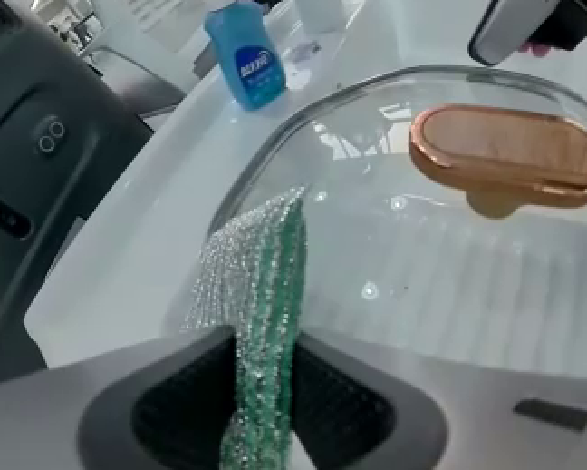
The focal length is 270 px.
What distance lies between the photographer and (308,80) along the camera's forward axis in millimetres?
238

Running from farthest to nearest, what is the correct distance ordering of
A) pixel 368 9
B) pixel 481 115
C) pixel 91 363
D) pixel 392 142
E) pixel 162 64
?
pixel 162 64 > pixel 368 9 > pixel 392 142 > pixel 481 115 > pixel 91 363

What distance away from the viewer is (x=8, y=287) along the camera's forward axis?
0.220 m

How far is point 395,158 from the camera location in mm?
215

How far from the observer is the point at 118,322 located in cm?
16.5

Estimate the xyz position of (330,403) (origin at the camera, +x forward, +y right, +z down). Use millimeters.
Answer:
(80, 12, 52)

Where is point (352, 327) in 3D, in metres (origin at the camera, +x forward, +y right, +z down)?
(0.172, 0.037, 0.058)

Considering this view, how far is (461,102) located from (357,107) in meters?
0.088

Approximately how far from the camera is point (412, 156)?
9.6cm

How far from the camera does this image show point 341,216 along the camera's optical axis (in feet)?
0.699

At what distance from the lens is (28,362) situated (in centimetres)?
24.1

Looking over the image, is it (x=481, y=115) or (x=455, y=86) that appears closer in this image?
(x=481, y=115)

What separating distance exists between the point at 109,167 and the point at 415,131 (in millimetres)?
412

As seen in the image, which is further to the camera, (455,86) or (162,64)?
(162,64)

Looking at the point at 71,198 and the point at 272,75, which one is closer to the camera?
the point at 272,75

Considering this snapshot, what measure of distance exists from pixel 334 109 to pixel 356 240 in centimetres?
11.0

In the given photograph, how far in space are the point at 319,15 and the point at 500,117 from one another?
0.269 meters

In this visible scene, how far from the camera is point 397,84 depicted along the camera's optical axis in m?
0.207

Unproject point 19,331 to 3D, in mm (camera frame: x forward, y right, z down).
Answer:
(232, -323, 132)

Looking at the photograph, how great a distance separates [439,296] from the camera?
0.535 feet

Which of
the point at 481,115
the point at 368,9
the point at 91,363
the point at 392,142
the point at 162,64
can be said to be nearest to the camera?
the point at 91,363

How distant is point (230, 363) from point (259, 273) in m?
0.035

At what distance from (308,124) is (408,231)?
11.5 cm
